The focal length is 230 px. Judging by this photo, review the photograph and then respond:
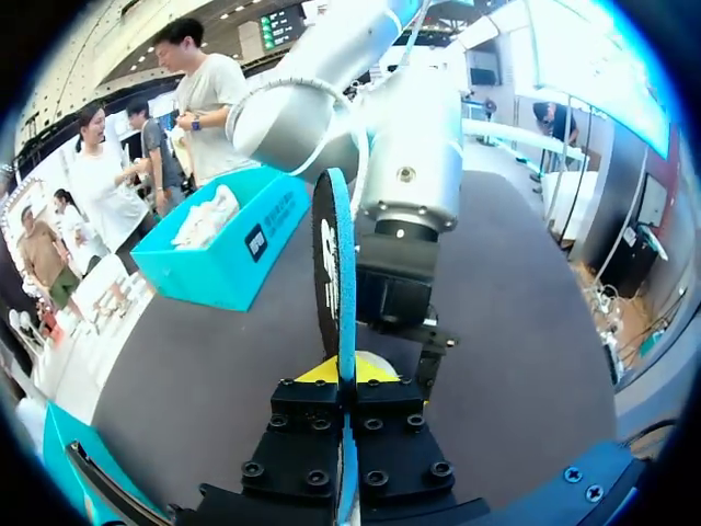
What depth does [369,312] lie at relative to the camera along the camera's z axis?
0.173 metres

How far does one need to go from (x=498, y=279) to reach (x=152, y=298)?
775mm

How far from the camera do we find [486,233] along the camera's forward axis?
1.446 feet

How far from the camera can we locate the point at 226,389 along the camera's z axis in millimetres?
267

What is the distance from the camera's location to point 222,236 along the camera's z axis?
0.307 metres

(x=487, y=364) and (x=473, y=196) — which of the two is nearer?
(x=487, y=364)

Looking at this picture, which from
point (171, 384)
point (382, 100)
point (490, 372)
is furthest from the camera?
point (171, 384)

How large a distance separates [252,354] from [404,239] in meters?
0.274

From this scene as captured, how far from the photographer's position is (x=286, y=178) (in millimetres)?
484

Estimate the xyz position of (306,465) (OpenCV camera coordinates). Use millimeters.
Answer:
(-12, 57, 48)

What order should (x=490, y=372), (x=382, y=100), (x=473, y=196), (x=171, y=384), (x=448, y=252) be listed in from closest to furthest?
(x=382, y=100)
(x=490, y=372)
(x=171, y=384)
(x=448, y=252)
(x=473, y=196)

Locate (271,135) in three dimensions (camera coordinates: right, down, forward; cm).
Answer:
(-7.3, -12.6, 18.5)

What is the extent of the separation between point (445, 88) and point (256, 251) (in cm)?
38.2

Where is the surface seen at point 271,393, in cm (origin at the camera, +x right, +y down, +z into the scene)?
(-10.2, 16.6, 26.3)

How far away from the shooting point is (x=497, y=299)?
0.318 m

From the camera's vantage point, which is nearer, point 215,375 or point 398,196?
point 398,196

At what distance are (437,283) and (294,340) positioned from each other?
0.245 meters

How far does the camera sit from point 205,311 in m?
0.382

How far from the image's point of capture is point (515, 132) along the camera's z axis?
1.437m

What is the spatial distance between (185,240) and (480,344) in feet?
1.958

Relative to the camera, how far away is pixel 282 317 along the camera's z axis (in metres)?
0.357

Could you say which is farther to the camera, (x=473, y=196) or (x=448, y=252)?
(x=473, y=196)

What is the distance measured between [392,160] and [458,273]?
0.265 meters
